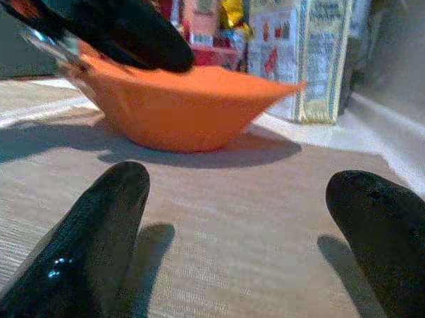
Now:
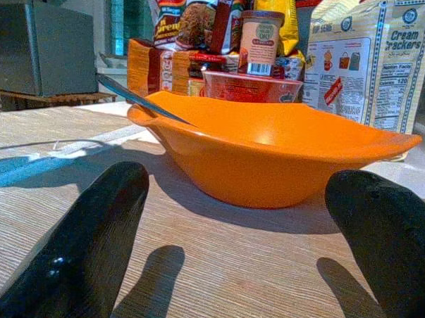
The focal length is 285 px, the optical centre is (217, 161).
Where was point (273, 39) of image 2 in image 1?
[213, 10]
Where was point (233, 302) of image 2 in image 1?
hidden
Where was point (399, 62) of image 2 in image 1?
[324, 32]
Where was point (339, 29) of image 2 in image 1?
[273, 1]
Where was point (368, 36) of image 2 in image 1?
[295, 7]
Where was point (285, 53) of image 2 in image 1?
[230, 25]
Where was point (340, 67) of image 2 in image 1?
[276, 37]
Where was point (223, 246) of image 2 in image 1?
hidden
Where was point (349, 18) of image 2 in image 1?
out of view
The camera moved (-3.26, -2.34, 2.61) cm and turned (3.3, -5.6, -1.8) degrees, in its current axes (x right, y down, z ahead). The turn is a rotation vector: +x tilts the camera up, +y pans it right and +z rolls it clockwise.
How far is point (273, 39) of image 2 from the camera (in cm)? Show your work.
Same point in image 1: (213, 10)
Lens distortion: small
Corrected for the turn = (213, 10) rotated by (-3.3, 5.6, 1.8) degrees = (245, 30)
Shift in x = 245 - 273 = -28 px
Pixels from centre = 245 - 217 = 28 px
Depth = (focal length * move right - pixels from centre * move ahead) / shift = (285 * (-3.26) - 28 * 2.61) / (-28) = (-929.1 - 73.08) / (-28) = -1002.18 / (-28) = 35.8 cm
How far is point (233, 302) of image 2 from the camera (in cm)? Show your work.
Same point in image 1: hidden, so can't triangulate
Depth by eye ~ 11.2 cm
